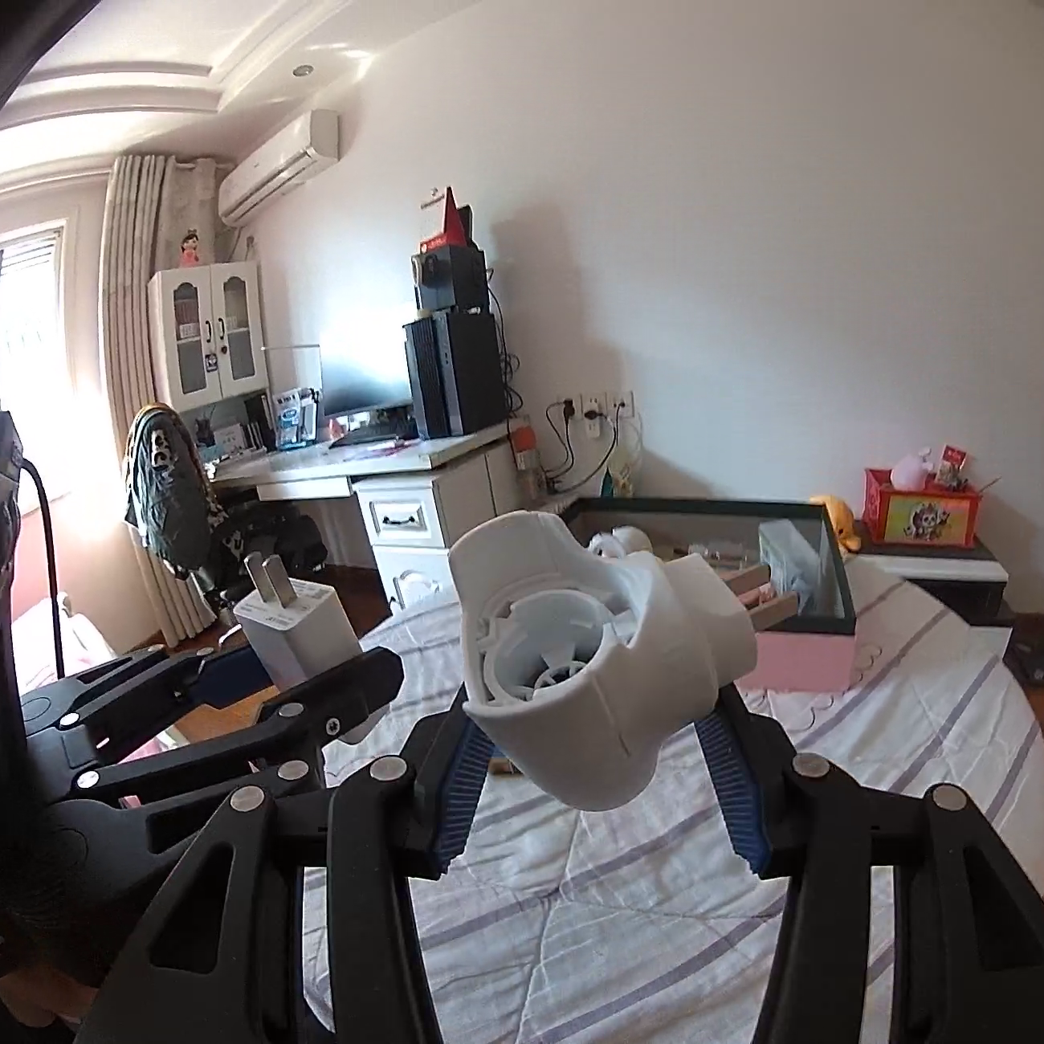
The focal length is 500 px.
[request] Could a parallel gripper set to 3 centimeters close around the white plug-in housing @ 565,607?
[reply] No.
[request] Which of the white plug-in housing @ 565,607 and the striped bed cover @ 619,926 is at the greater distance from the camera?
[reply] striped bed cover
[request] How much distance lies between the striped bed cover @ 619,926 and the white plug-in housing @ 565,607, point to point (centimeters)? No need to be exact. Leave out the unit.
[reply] 18
